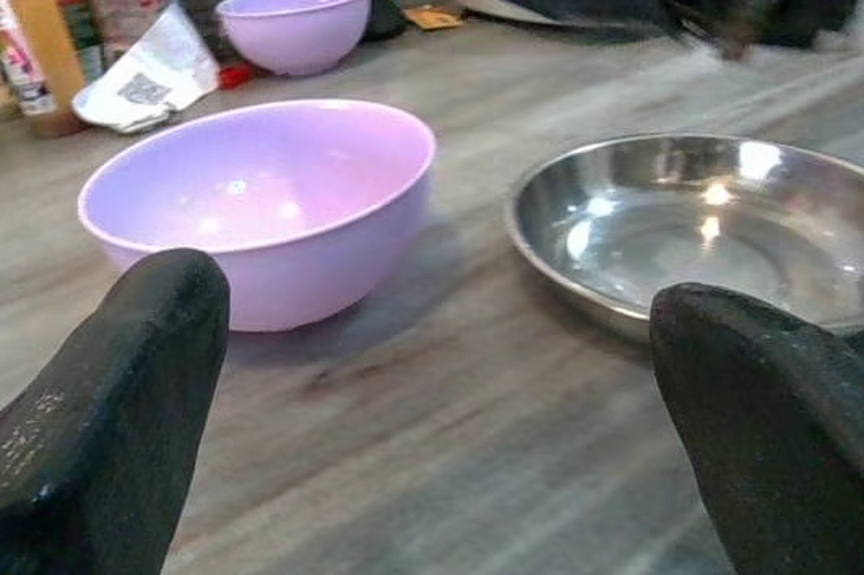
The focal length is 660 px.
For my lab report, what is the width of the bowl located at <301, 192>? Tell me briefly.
The breadth of the bowl located at <301, 192> is about 4.6 inches.
